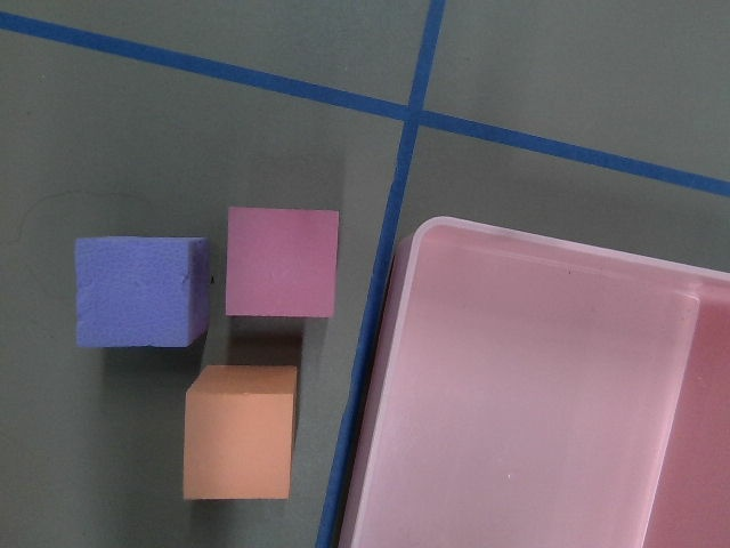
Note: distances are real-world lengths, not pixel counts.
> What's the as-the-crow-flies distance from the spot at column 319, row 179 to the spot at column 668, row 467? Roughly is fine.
~32 cm
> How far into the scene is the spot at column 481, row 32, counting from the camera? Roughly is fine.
~35 cm
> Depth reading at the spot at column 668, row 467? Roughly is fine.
~38 cm
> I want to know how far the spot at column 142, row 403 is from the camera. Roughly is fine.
~35 cm
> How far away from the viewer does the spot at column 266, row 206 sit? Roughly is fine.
~35 cm
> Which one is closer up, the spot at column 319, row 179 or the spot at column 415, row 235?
the spot at column 415, row 235
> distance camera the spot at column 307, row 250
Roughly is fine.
~29 cm
